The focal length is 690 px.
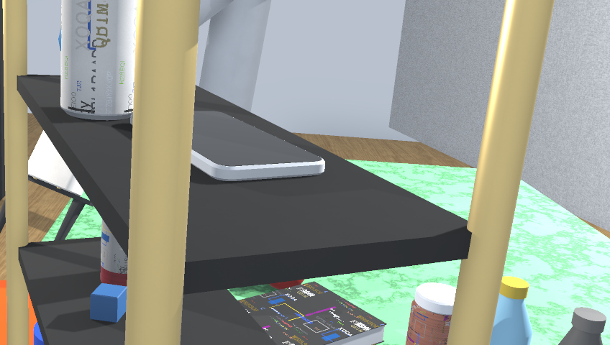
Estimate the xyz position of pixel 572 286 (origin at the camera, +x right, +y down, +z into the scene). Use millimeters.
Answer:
(461, 196, 1179)

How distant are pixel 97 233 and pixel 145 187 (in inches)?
40.03

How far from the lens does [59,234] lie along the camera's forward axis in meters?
0.85

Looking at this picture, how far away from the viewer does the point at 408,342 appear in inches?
32.45

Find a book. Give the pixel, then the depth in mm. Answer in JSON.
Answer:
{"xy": [313, 317], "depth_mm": 912}

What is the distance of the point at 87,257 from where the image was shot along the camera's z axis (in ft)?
2.14

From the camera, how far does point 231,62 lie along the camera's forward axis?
98.3 cm

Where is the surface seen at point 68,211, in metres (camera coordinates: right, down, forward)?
(-0.296, 0.049, 0.858)

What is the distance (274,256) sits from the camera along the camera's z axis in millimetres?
270

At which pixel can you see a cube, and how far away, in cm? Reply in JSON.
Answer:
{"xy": [108, 302], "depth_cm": 53.4}

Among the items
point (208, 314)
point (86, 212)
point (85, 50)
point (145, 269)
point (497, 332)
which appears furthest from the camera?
point (86, 212)

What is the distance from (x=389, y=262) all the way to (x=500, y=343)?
0.47m

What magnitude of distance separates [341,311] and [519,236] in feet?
2.02

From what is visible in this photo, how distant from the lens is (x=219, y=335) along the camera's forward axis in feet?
1.76

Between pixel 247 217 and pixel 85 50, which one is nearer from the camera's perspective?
pixel 247 217

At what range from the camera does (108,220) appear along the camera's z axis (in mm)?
312

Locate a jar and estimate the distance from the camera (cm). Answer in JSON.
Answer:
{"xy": [431, 315], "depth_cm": 79.4}

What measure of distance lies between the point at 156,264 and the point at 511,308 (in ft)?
1.85

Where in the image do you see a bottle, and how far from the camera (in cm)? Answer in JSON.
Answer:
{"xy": [512, 314], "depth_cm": 71.9}

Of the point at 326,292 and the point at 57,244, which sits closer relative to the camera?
the point at 57,244

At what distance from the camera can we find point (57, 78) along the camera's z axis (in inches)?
24.55
